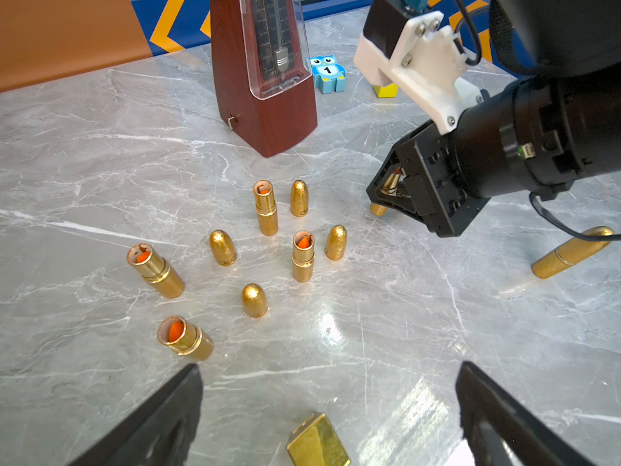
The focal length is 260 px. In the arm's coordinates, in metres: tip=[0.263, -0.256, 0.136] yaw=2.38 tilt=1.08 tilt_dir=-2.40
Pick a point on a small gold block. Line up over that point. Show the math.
Small gold block: at (318, 442)
Where the gripper would land: (312, 399)
Gap right in the picture ≈ -0.001 m
Gap up in the picture ≈ -0.021 m
Picture right, in the arm's axes = (cos(yaw), sin(yaw)) = (cos(2.38), sin(2.38)) = (-0.724, 0.690)
Picture up, in the arm's axes = (-sin(yaw), cos(yaw)) = (-0.690, -0.724)
Move = gap right × picture right + gap up × picture up = -0.001 × (-0.724, 0.690) + (-0.021) × (-0.690, -0.724) = (0.015, 0.015) m
Target = tip + move = (0.263, -0.256) + (0.015, 0.015) = (0.278, -0.241) m
Length of the move = √(0.015² + 0.015²) = 0.021 m
Lined up before moving (within 0.02 m)? 0.021 ≥ 0.02, so no
